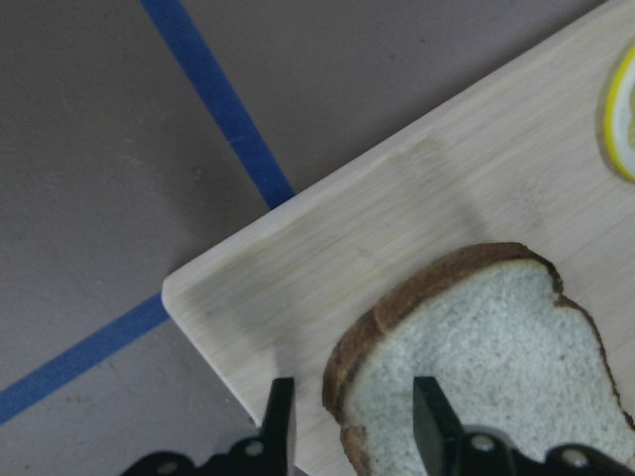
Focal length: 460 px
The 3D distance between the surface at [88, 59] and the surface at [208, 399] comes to 11.9 cm.
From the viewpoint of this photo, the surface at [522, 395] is 17.3 cm away.
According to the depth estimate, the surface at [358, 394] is 15.3 cm from the camera.
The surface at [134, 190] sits 14.2 cm from the camera.
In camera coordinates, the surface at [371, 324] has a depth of 15.4 cm.
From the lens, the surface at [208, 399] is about 16.9 cm away.
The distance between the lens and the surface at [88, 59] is 12.9 cm.
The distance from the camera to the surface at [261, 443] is 11.3 cm.
